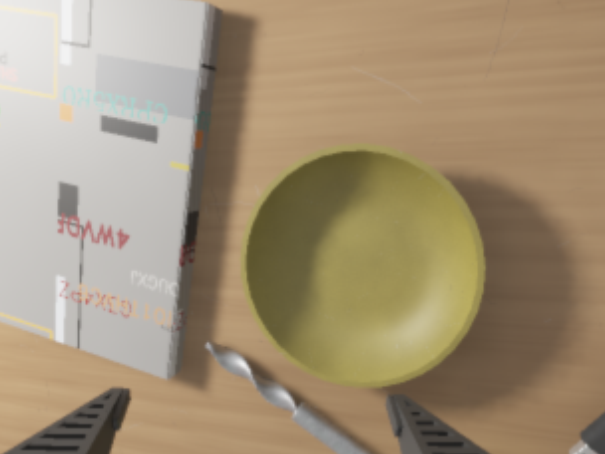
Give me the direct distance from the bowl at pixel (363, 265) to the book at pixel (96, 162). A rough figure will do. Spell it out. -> Sixteen centimetres
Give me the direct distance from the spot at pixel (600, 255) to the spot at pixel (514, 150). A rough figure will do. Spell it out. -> Six centimetres
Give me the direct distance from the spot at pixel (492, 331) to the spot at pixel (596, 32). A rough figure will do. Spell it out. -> Thirteen centimetres
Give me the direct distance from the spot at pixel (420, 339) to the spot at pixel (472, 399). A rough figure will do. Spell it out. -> Five centimetres
